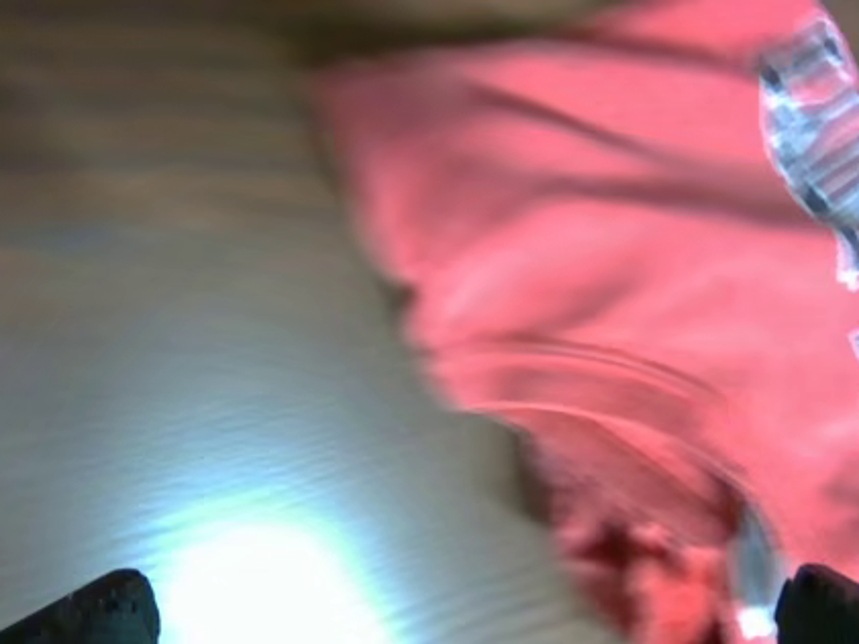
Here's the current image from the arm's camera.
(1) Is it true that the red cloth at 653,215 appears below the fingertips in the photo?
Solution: No.
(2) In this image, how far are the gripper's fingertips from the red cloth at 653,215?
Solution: That's about 131 mm.
